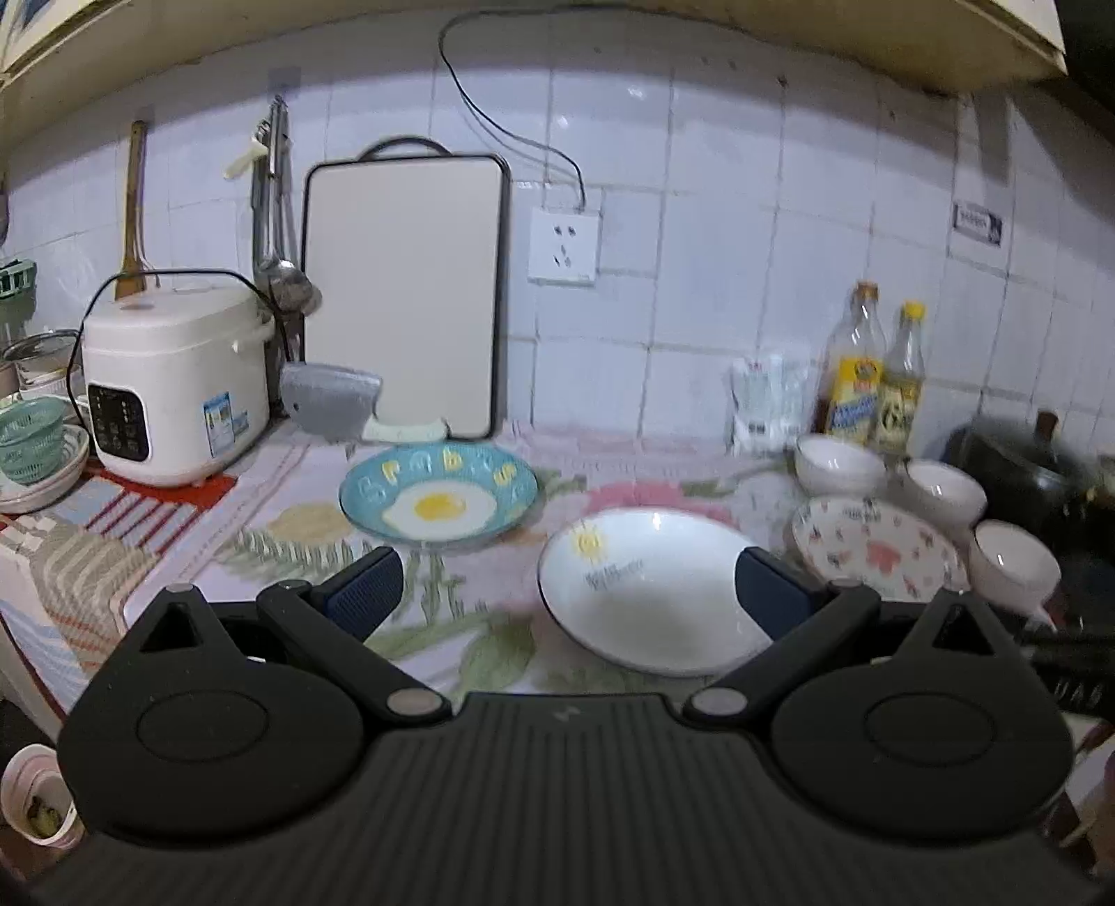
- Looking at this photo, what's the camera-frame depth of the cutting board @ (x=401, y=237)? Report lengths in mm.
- I'd say 596 millimeters.
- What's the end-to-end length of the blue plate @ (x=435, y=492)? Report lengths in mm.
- I'd guess 210 millimeters.
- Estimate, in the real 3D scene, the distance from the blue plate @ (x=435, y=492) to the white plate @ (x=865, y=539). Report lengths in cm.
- Around 48.9 centimeters, point to point.
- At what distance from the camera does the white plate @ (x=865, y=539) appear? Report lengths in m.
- I'd say 0.508 meters.
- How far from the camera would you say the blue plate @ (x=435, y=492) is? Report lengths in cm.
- About 57.3 centimeters.
